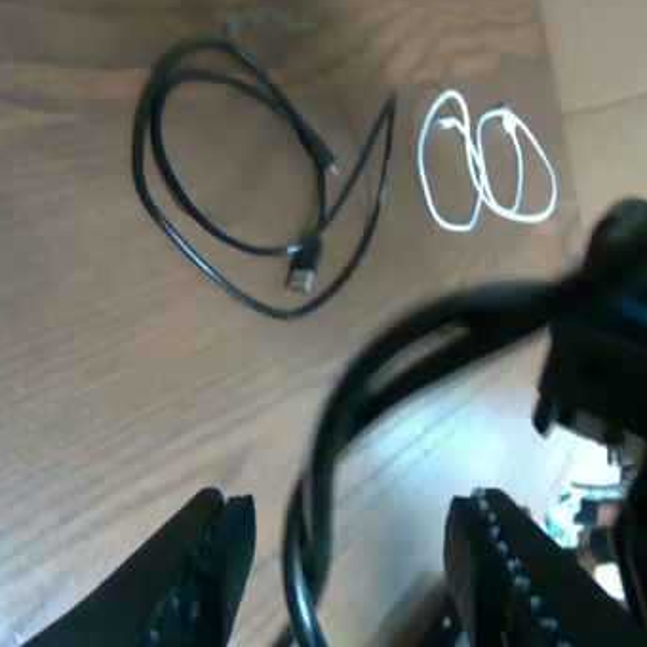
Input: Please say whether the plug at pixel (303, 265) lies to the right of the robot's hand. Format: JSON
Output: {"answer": false}
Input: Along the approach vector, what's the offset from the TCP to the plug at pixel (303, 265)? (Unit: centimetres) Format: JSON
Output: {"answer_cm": 27.3}
